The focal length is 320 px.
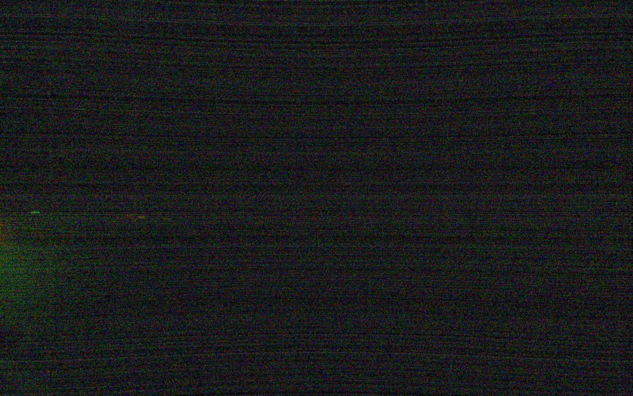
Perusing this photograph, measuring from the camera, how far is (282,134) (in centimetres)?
2049

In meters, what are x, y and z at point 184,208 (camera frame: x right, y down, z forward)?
(-9.96, 0.28, 24.33)

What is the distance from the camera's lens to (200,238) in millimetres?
14663

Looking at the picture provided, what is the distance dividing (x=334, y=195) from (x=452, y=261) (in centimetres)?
981

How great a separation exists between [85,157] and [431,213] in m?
33.2

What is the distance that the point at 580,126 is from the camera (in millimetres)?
13666

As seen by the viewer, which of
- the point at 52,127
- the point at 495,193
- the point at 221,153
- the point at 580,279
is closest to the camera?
the point at 580,279

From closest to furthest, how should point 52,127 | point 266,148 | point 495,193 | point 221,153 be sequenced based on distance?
point 495,193, point 266,148, point 221,153, point 52,127

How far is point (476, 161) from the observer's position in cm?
1511

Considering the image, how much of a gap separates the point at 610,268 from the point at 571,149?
8.00 metres

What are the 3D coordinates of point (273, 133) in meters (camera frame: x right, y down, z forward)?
(-2.75, -4.30, 20.64)

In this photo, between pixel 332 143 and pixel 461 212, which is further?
pixel 332 143

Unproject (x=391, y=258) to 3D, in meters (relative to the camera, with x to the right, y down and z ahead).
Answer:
(2.13, 1.48, 9.22)

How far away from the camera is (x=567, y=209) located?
40.8 ft

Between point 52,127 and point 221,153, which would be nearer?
point 221,153

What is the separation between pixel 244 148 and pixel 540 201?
19.7m

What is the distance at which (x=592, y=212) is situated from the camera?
12531 millimetres

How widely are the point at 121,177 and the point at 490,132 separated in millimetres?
31569

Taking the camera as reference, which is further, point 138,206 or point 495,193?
point 138,206

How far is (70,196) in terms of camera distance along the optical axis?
3449cm

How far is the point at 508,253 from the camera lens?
10040 millimetres

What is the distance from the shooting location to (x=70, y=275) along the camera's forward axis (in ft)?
23.1

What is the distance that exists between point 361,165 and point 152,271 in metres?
13.1
